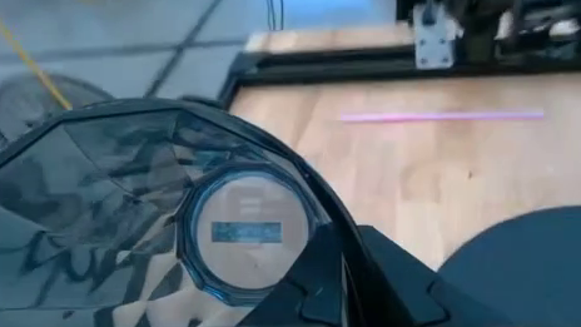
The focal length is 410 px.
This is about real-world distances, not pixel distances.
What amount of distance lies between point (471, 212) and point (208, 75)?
86.10 inches

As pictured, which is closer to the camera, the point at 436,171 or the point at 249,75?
the point at 436,171

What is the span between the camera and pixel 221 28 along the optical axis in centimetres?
283.8

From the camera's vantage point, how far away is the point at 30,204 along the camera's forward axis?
0.160 m

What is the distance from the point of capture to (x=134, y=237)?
167mm

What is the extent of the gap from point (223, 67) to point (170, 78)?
32.6 centimetres

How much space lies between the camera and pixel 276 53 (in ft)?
2.238

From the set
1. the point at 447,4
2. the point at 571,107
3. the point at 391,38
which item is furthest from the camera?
the point at 391,38

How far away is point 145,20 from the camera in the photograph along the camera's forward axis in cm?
317.0

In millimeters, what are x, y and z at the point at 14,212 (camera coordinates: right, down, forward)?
(-106, 19, 158)

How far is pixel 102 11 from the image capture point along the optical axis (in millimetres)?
3502

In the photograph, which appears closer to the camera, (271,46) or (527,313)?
(527,313)

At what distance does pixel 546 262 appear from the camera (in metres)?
0.353

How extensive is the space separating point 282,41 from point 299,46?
0.136ft

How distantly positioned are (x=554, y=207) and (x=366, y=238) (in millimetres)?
385

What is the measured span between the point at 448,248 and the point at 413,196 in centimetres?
7.3

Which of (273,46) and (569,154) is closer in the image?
(569,154)

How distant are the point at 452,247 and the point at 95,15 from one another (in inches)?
149.10

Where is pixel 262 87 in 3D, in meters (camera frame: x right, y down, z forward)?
(-0.044, -0.121, 0.650)

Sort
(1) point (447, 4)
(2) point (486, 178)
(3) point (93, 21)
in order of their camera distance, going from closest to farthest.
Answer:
(2) point (486, 178), (1) point (447, 4), (3) point (93, 21)

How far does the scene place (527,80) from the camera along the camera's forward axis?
1.760 ft

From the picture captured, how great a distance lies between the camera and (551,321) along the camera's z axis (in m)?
0.318

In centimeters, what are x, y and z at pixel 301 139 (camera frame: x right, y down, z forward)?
(1.5, -3.2, 54.3)
